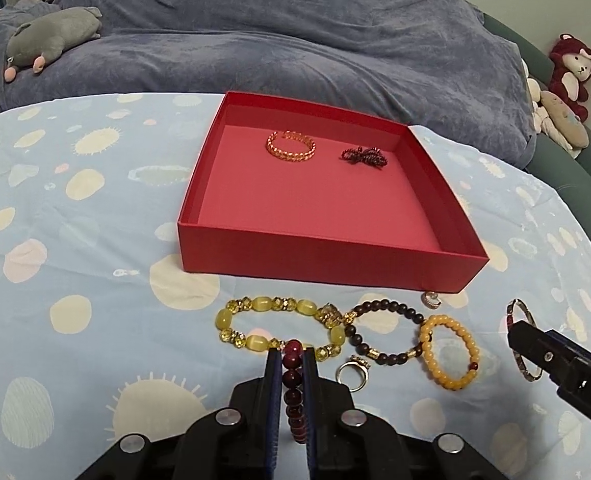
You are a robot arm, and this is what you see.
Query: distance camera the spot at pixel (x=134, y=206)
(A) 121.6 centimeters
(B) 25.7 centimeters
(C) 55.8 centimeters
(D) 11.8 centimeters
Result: (B)
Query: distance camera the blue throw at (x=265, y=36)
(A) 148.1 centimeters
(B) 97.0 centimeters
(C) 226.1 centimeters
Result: (B)
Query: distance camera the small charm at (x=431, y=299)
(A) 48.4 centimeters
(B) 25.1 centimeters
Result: (B)
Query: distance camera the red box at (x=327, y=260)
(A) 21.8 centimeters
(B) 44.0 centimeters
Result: (A)
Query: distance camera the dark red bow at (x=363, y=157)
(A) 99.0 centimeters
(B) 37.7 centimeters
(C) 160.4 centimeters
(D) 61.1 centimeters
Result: (B)
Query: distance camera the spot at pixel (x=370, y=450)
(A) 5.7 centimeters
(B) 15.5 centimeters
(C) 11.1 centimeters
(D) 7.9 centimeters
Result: (A)
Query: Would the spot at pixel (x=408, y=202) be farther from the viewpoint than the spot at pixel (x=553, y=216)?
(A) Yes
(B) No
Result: (B)
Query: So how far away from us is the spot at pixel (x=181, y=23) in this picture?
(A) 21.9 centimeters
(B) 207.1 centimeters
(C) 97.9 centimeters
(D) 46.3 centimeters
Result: (C)
